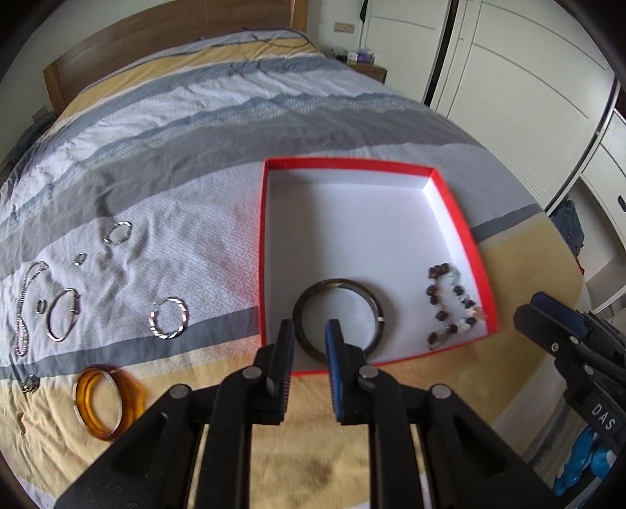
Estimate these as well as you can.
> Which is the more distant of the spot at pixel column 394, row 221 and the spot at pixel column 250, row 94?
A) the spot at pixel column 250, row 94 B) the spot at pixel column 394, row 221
A
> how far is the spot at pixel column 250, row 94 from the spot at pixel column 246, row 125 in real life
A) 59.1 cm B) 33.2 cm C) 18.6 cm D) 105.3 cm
C
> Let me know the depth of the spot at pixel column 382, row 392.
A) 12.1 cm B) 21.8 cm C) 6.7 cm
C
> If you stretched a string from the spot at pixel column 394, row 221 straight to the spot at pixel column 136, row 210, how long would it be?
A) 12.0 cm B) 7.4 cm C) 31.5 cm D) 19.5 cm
C
